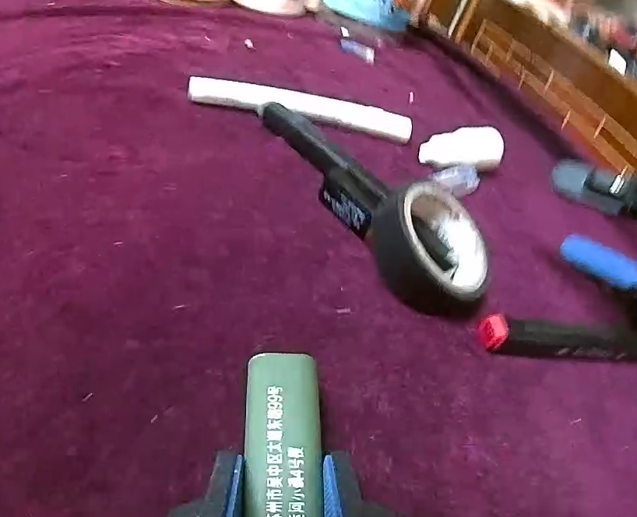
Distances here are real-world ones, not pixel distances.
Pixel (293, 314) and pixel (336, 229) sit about 2.3 in from each other.
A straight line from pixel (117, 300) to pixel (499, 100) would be 17.0 in long.
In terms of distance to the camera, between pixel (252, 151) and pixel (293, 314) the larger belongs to pixel (252, 151).
